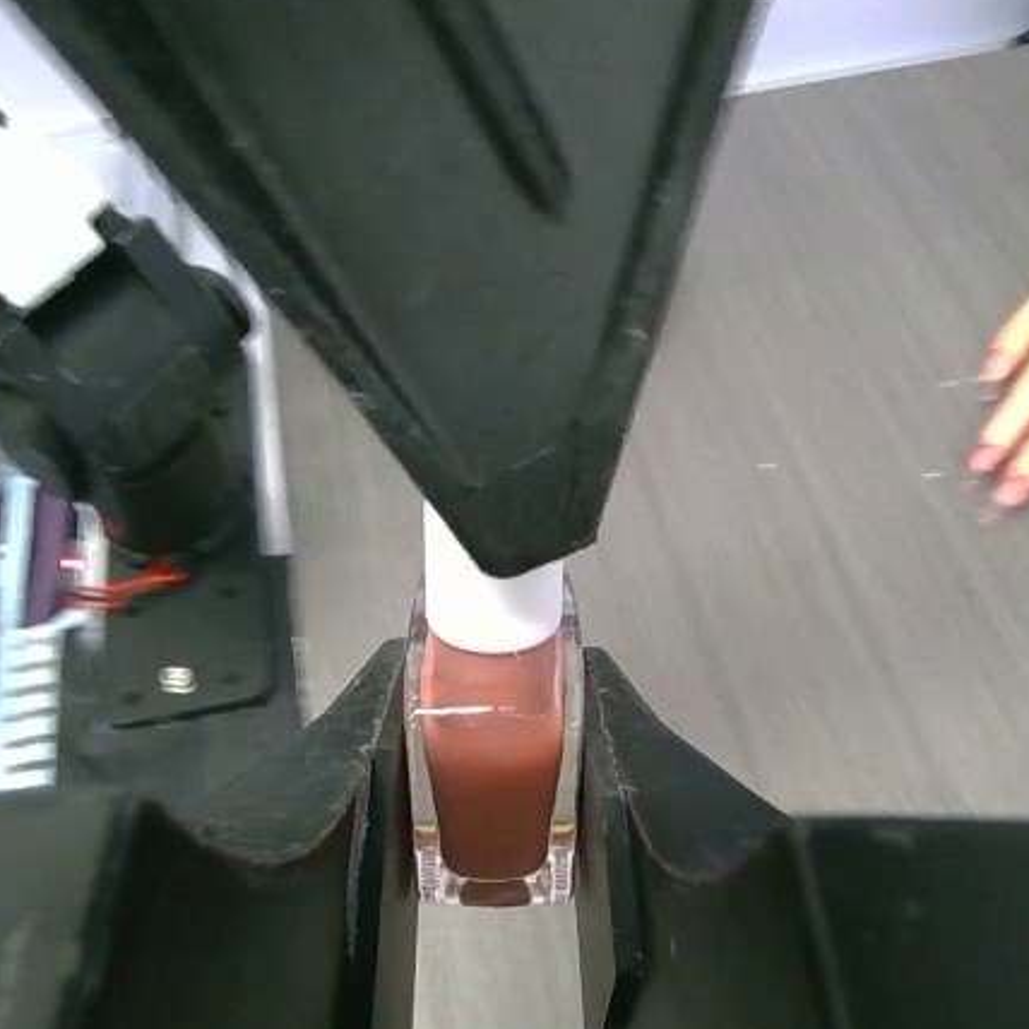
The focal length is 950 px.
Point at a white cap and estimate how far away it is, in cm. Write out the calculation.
Location: (482, 614)
Opposite edges: (427, 570), (559, 627)
Size in the image = √((559 - 427)² + (627 - 570)²) = 144 px
Physical size ≈ 1.7 cm
Depth = focal length × physical size / size in the image = 950 × 1.7 / 144 = 11.2 cm
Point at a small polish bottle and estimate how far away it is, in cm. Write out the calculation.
Location: (494, 662)
Opposite edges: (406, 703), (581, 712)
Size in the image = √((581 - 406)² + (712 - 703)²) = 175 px
Physical size ≈ 2.0 cm
Depth = focal length × physical size / size in the image = 950 × 2.0 / 175 = 10.9 cm
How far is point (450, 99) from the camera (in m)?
0.061
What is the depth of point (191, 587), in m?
0.399
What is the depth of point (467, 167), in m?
0.064
